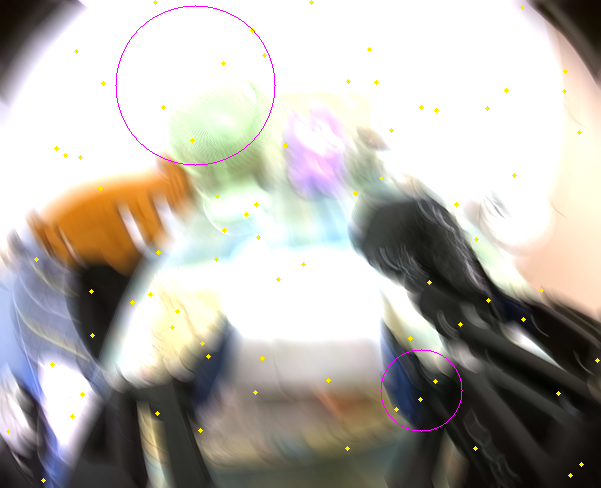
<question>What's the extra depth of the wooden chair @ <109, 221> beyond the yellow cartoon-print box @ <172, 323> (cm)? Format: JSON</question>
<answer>{"answer_cm": 41.5}</answer>
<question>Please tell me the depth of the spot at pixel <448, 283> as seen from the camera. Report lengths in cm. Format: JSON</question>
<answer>{"answer_cm": 9.5}</answer>
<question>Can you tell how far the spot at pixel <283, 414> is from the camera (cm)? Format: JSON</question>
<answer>{"answer_cm": 18.1}</answer>
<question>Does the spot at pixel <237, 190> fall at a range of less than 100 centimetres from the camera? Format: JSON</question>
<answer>{"answer": true}</answer>
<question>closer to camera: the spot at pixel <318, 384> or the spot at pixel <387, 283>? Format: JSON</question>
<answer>{"answer": "spot at pixel <318, 384>"}</answer>
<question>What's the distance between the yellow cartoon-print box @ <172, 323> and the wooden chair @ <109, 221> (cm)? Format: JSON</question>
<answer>{"answer_cm": 73.1}</answer>
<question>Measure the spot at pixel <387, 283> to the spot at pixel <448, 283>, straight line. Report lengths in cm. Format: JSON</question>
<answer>{"answer_cm": 23.0}</answer>
